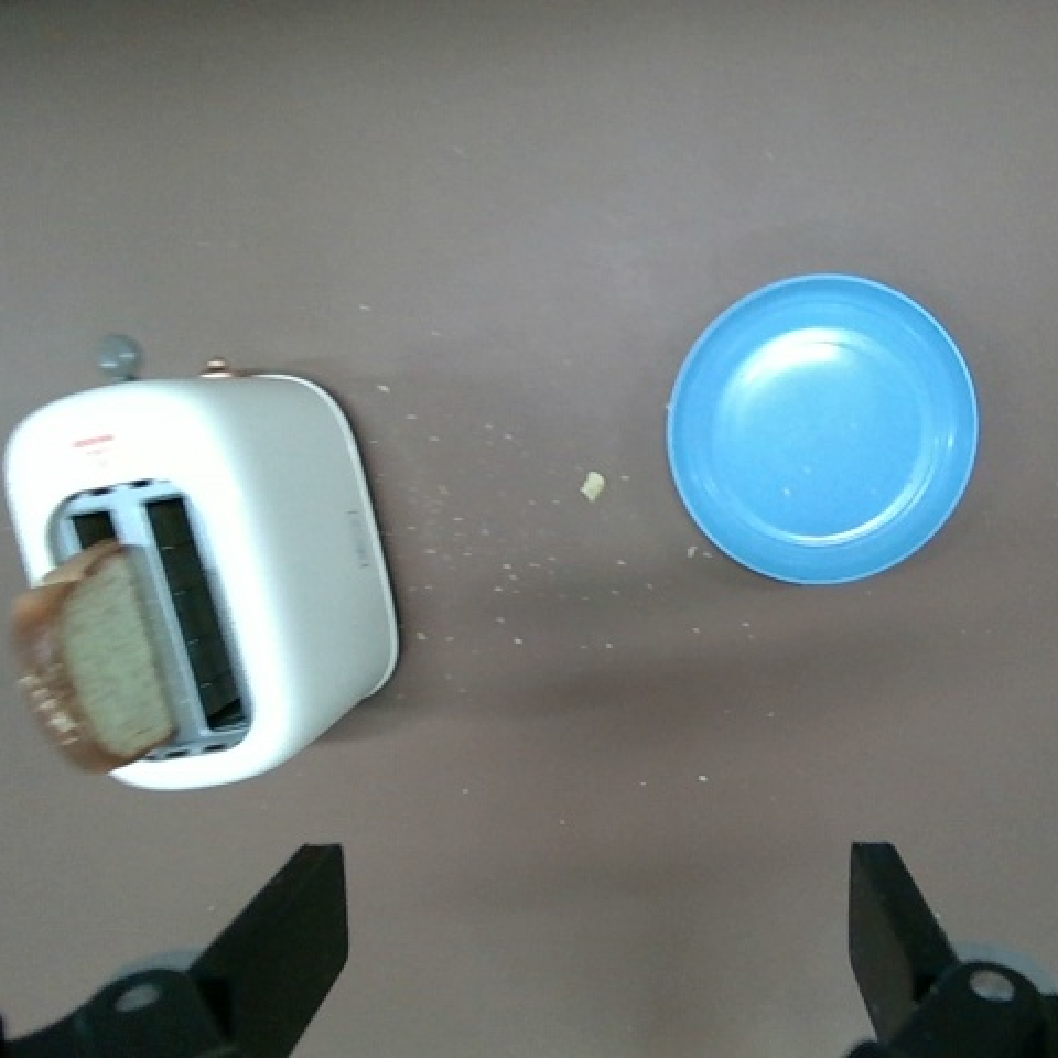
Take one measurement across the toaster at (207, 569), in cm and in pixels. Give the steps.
Real size: about 21.5 cm
Edges: (157, 381), (261, 772)
Size in the image = sqrt((261 - 157)^2 + (772 - 381)^2) = 405 px
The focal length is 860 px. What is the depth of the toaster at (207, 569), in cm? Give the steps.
Distance = focal length * real size / size in the image = 860 * 21.5 / 405 = 45.7 cm
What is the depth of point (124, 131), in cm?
56.4
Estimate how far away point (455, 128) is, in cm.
55.3
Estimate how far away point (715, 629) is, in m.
0.602
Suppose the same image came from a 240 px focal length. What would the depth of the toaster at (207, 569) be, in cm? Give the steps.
Distance = focal length * real size / size in the image = 240 * 21.5 / 405 = 12.7 cm
